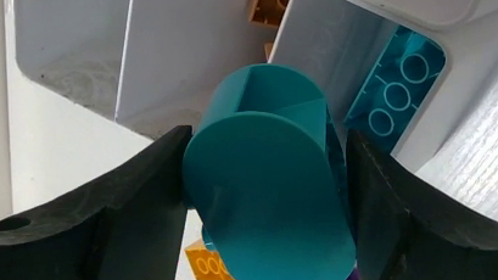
How long is a straight line from the fingertips to the teal rounded lego at [262, 160]?
Options: 2.9cm | 1.9cm
=> 2.9cm
